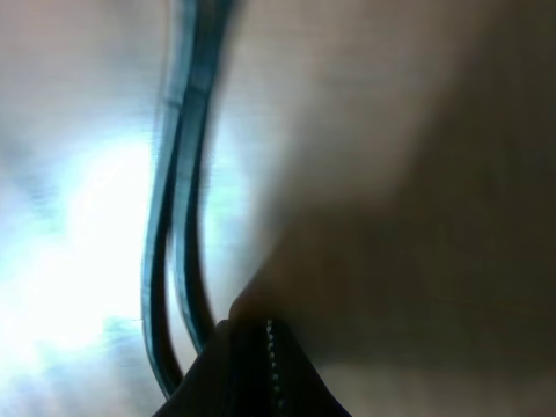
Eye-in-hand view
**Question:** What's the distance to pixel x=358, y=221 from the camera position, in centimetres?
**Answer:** About 8.6 cm from the camera.

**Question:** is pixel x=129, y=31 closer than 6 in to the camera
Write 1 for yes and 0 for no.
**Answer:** 1

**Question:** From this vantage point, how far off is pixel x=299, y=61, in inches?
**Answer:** Maybe 3.0 in.

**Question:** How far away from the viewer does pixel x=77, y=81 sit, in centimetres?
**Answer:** Around 7.9 cm.

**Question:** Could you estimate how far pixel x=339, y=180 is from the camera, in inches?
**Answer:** Around 3.3 in.

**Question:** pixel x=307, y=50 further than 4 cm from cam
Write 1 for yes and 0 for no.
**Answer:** 1

